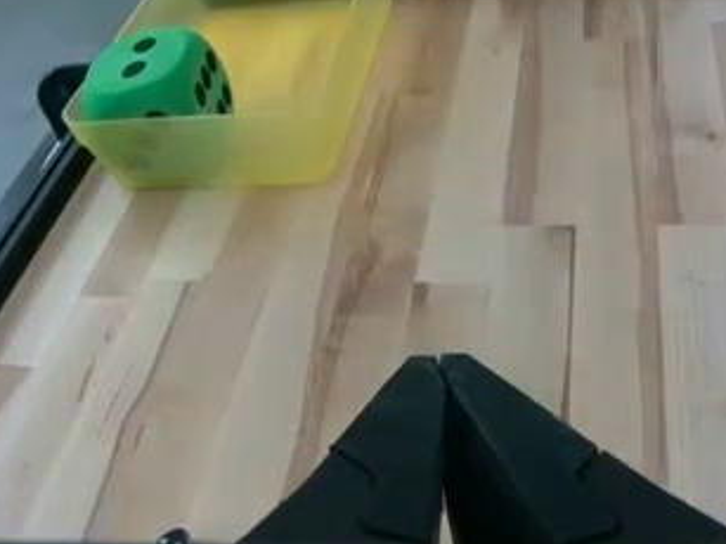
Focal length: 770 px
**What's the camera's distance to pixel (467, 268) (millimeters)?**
433

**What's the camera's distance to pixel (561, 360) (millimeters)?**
381

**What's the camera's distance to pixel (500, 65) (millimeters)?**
550

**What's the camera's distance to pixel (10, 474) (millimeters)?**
411

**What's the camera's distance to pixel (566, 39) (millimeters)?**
554

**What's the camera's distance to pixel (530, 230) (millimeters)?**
441

